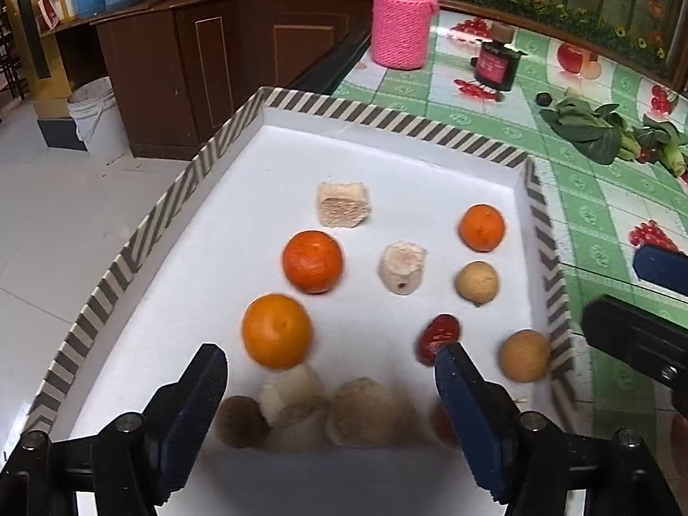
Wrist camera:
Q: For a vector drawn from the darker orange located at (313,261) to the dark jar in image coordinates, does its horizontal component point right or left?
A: Right
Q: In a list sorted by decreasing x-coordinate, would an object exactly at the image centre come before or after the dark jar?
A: After
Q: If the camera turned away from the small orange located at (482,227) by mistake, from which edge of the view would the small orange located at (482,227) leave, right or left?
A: Right
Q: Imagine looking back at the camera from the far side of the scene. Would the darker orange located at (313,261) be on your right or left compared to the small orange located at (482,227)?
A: Right
